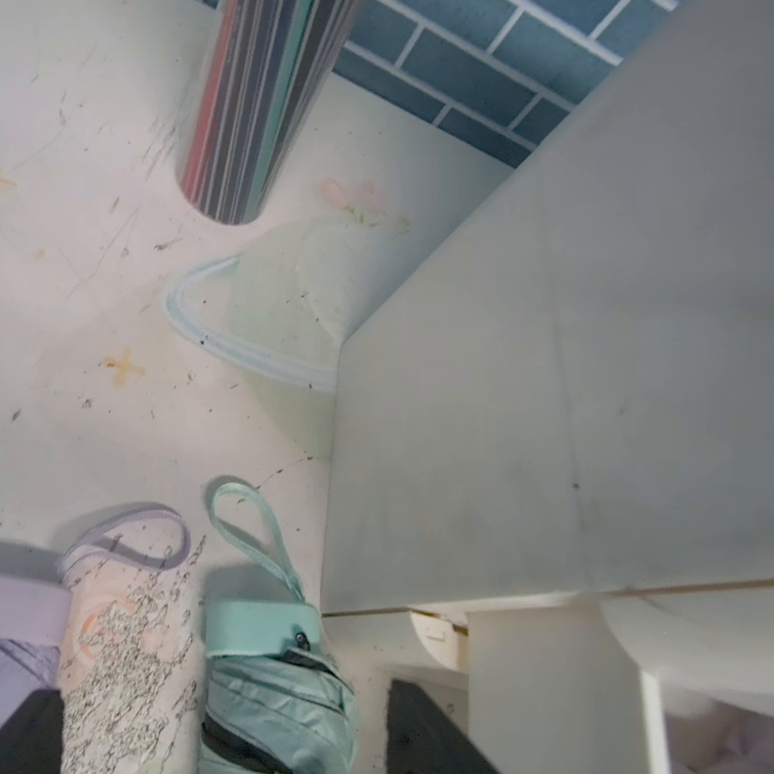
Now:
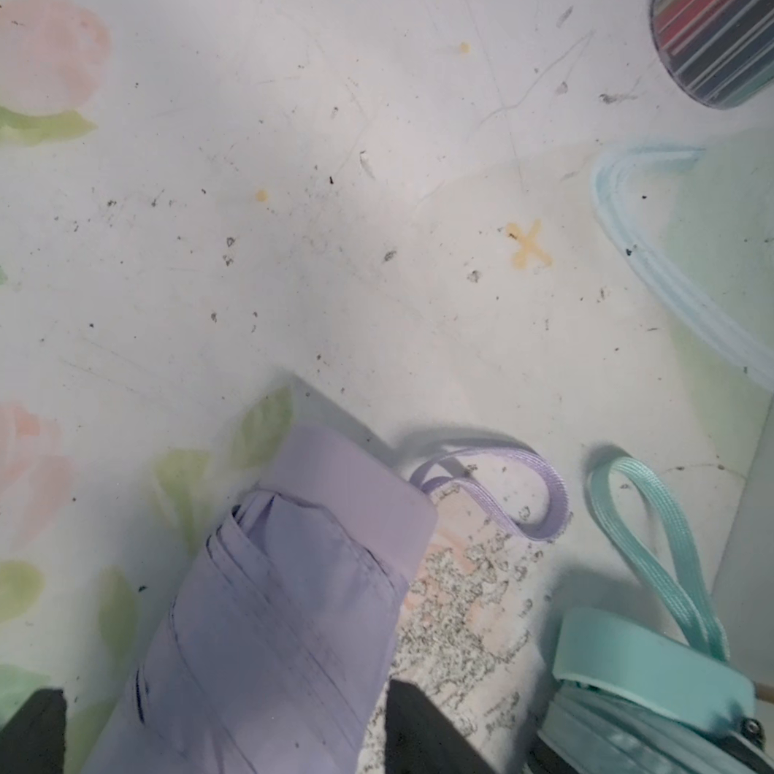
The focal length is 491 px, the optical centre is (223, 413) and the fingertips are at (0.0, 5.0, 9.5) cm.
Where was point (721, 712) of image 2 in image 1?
[288, 636]
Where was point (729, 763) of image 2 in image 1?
[287, 669]
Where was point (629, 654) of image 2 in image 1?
[230, 624]
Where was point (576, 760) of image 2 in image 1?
[217, 712]
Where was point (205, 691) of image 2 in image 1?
out of view
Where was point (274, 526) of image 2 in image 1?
out of view
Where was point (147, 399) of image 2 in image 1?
out of view
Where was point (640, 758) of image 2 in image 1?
[243, 691]
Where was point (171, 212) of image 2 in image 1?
out of view
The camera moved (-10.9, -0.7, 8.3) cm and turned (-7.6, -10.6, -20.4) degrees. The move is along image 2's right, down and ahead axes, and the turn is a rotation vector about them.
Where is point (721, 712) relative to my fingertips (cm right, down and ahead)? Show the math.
Match in image 1: (288, 636)
Lens distortion: small
Corrected for the turn = (288, 636) rotated by (7.6, 10.6, 20.4) degrees = (306, 591)
Parallax in x = 306 - 721 = -415 px
Pixels from centre = 306 - 223 = 83 px
Depth = (focal length × move right - pixels from centre × move ahead) / parallax = (491 × (-10.9) - 83 × 8.3) / (-415) = (-5351.9 - 688.9) / (-415) = -6040.8 / (-415) = 14.6 cm
Right of the camera ≈ 14.9 cm
Down from the camera ≈ 8.3 cm
From the fingertips = (right, down, depth) - fingertips = (14.9, 8.3, 14.6) - (0.0, 5.0, 9.5) = (14.9, 3.3, 5.1) cm
Between the fingers? no
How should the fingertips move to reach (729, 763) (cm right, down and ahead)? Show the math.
Match in image 1: (287, 669)
Lens distortion: small
Corrected for the turn = (287, 669) rotated by (7.6, 10.6, 20.4) degrees = (293, 619)
Parallax in x = 293 - 729 = -436 px
Pixels from centre = 293 - 223 = 70 px
Depth = (focal length × move right - pixels from centre × move ahead) / parallax = (491 × (-10.9) - 70 × 8.3) / (-436) = (-5351.9 - 581) / (-436) = -5932.9 / (-436) = 13.6 cm
Right of the camera ≈ 14.1 cm
Down from the camera ≈ 9.0 cm
From the fingertips = (right, down, depth) - fingertips = (14.1, 9.0, 13.6) - (0.0, 5.0, 9.5) = (14.1, 4.0, 4.1) cm
Between the fingers? no
